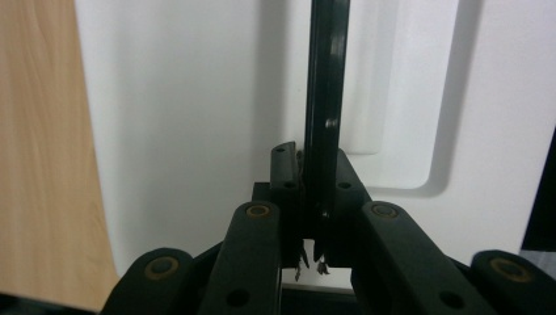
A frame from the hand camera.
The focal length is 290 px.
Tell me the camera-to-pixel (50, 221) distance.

0.388 m.

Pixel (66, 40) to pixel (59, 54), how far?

0.019 m.

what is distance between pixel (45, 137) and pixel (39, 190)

0.076 m.

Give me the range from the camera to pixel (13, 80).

0.349 m.

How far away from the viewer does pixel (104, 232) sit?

0.383 m.

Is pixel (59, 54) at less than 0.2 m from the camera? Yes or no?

No.

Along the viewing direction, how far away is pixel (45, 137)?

0.361 m.

